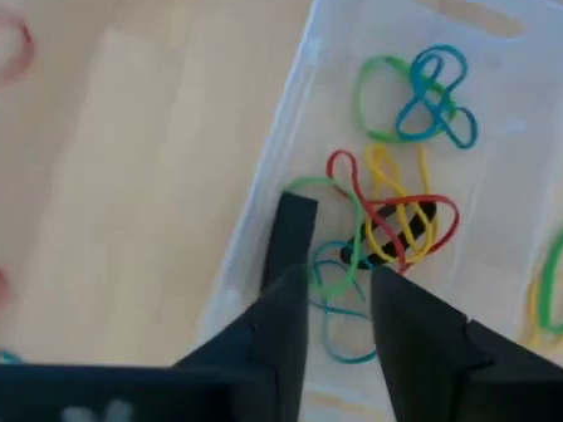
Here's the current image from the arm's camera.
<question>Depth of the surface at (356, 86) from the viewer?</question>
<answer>24.5 centimetres.</answer>
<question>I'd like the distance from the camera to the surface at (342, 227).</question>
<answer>23.7 centimetres.</answer>
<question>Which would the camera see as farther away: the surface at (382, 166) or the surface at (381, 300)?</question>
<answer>The surface at (382, 166).</answer>
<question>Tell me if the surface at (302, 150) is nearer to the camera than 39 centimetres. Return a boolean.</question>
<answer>True</answer>
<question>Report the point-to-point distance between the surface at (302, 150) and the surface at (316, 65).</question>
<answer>5.2 centimetres.</answer>
